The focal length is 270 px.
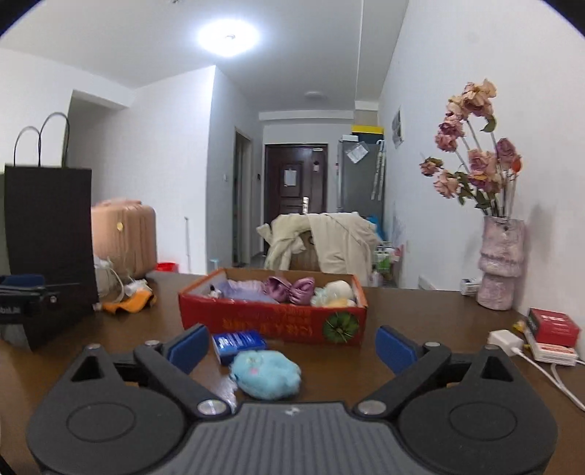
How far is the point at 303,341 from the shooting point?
0.425 meters

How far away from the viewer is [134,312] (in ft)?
1.645

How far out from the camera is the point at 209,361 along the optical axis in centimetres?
36.1

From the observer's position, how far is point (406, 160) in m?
1.864

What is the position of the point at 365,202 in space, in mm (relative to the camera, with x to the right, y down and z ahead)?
(810, -691, 2974)

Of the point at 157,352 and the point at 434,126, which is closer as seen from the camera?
the point at 157,352

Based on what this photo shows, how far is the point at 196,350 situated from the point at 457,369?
0.103 m

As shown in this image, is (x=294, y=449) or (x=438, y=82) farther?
(x=438, y=82)

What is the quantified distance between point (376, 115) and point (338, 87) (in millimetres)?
652

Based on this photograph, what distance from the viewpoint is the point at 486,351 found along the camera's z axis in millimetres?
76

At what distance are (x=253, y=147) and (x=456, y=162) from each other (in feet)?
12.369

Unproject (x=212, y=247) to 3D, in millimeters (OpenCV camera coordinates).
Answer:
(-946, -183, 3060)

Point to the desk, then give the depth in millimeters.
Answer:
(421, 311), 565 millimeters

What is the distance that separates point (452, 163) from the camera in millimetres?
1003

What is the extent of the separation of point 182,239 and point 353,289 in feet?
8.900

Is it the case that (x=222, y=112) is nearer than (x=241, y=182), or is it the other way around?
(x=222, y=112)

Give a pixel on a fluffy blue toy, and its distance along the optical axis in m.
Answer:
(266, 373), 0.288 m

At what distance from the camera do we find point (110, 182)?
114.09 inches

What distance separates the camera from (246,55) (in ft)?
7.467
